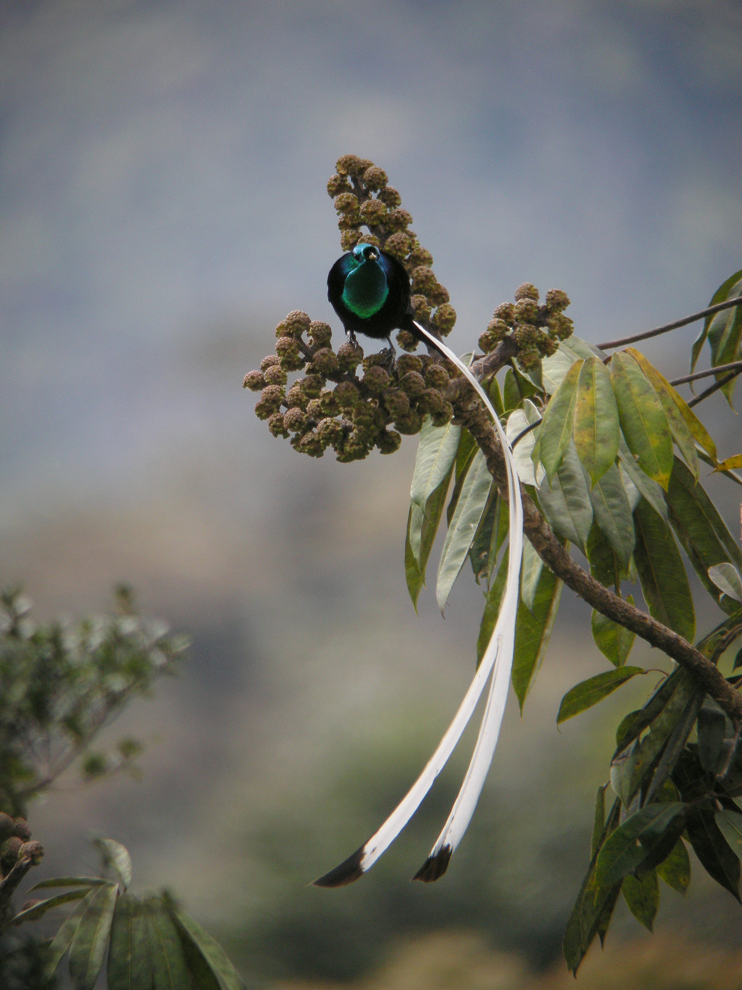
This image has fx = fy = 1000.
What's the black bird's width? Tell me briefly.
My estimate is 0.11 metres.
Sanity check: how long is the green flower bud cluster at 350,393 really? Tell me briefly.
Best guess, 0.27 metres.
Please report the distance between the lens and the green flower bud cluster at 350,393. Tell me briefly.
1.29 metres.
